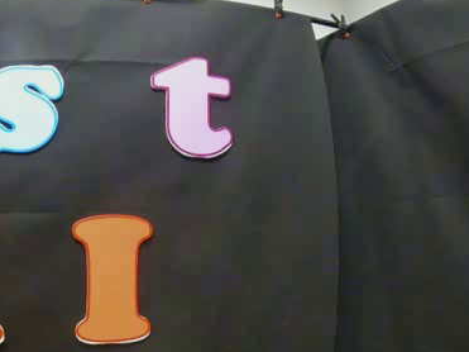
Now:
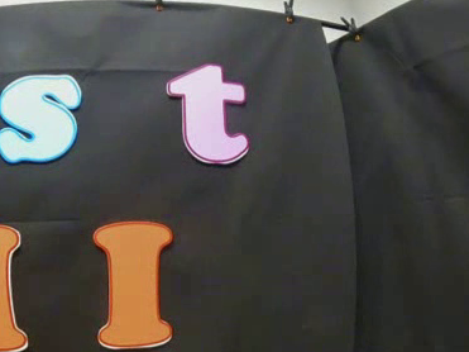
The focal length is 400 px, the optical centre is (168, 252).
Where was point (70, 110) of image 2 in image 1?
[51, 101]
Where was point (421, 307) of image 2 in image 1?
[405, 306]
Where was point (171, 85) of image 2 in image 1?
[155, 77]
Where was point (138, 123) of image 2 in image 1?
[120, 115]
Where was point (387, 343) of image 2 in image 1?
[369, 343]
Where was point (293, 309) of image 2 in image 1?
[275, 307]
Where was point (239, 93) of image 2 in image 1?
[224, 87]
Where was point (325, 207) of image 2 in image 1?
[309, 203]
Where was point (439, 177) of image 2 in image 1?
[426, 176]
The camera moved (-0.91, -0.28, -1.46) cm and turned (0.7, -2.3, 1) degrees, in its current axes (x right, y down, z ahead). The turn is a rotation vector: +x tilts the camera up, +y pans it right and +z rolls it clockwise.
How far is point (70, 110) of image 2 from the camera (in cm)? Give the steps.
In image 1: (51, 101)
Lens distortion: too large to triangulate
Estimated depth ~ 82.5 cm
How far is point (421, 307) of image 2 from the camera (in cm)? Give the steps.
In image 1: (405, 306)
Lens distortion: too large to triangulate
Estimated depth ~ 75.6 cm
